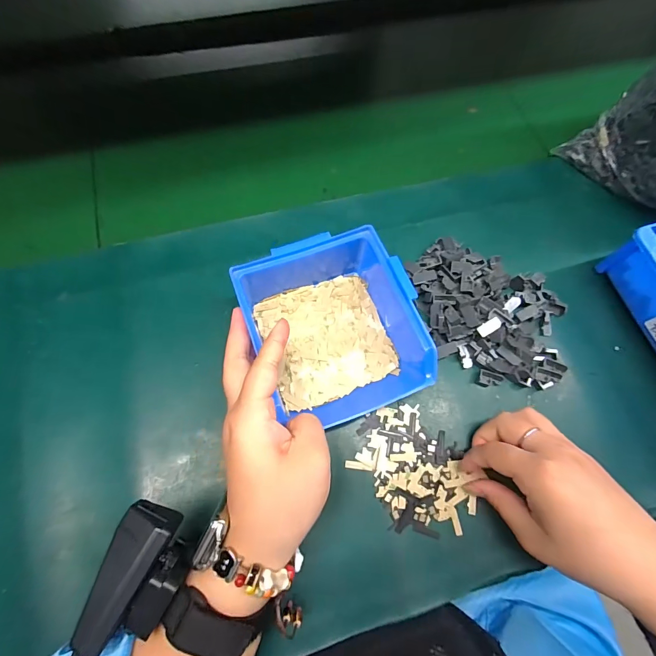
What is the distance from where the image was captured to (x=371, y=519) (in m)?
0.28

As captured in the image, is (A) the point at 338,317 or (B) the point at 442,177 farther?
(B) the point at 442,177

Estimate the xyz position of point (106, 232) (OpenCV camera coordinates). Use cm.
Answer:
(-22.3, -9.6, 37.1)

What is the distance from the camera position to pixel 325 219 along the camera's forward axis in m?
0.38

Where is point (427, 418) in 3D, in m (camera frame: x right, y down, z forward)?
(0.084, 0.077, 0.313)

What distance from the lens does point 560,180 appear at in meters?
0.41

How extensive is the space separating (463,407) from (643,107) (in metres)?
0.33

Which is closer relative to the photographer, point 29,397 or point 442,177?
point 29,397

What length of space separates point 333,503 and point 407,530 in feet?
0.20

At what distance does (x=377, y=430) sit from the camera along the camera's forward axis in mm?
304

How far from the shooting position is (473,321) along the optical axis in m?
0.32

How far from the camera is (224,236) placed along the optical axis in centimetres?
36.4

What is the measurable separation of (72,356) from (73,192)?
0.610ft

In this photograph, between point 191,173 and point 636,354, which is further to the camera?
point 191,173

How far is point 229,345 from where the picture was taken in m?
0.26

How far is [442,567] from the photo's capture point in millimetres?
275

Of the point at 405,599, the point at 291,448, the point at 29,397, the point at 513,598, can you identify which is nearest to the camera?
the point at 291,448

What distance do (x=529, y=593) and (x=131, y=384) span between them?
440 mm

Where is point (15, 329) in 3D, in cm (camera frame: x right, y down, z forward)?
(-27.9, 0.2, 32.9)

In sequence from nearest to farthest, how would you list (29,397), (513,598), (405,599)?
(405,599)
(29,397)
(513,598)

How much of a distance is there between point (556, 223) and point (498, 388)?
0.20m

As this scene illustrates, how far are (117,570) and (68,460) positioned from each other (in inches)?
5.41

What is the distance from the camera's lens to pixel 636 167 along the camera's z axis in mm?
364
